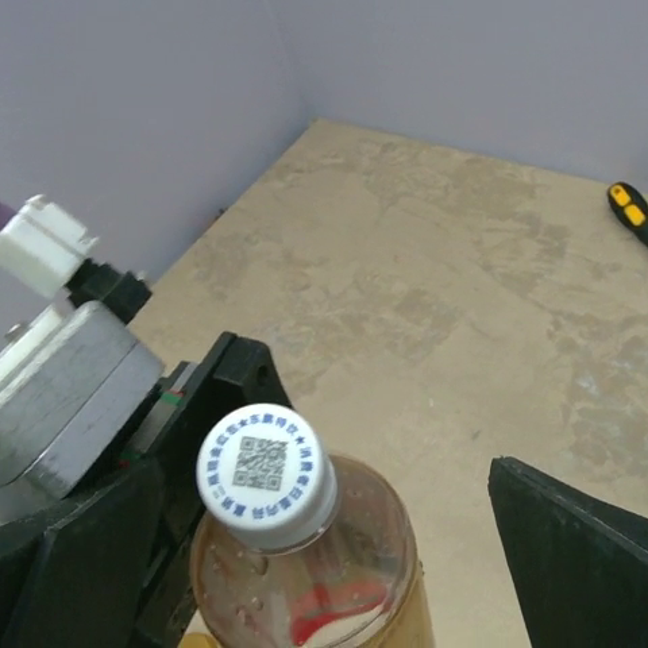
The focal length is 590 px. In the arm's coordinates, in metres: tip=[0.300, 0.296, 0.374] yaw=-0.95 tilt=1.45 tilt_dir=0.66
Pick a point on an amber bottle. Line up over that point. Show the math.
Amber bottle: at (353, 574)
Spot straight below the gripper: (324, 475)
Offset right in the image ≈ 0.001 m
Offset up in the image ≈ -0.018 m
Image right, in the arm's axes = (cos(yaw), sin(yaw)) = (cos(-0.95), sin(-0.95)) = (0.582, -0.813)
Image up, in the arm's axes = (-sin(yaw), cos(yaw)) = (0.813, 0.582)
Move = offset right × image right + offset up × image up = 0.001 × (0.582, -0.813) + (-0.018) × (0.813, 0.582) = (-0.014, -0.011) m
New position = tip + move = (0.300, 0.296) + (-0.014, -0.011) = (0.286, 0.285) m
Distance to move = √((-0.014)² + (-0.011)²) = 0.018 m
Lined up before moving (within 0.02 m)? 0.018 < 0.02, so yes
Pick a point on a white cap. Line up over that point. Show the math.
White cap: at (265, 473)
Spot straight below the gripper: (324, 475)
Offset right in the image ≈ -0.008 m
Offset up in the image ≈ -0.006 m
Image right, in the arm's axes = (cos(yaw), sin(yaw)) = (cos(-0.95), sin(-0.95)) = (0.582, -0.813)
Image up, in the arm's axes = (-sin(yaw), cos(yaw)) = (0.813, 0.582)
Move = offset right × image right + offset up × image up = -0.008 × (0.582, -0.813) + (-0.006) × (0.813, 0.582) = (-0.010, 0.003) m
New position = tip + move = (0.300, 0.296) + (-0.010, 0.003) = (0.290, 0.299) m
Distance to move = √((-0.010)² + 0.003²) = 0.010 m
Lined up before moving (within 0.02 m)? 0.010 < 0.02, so yes
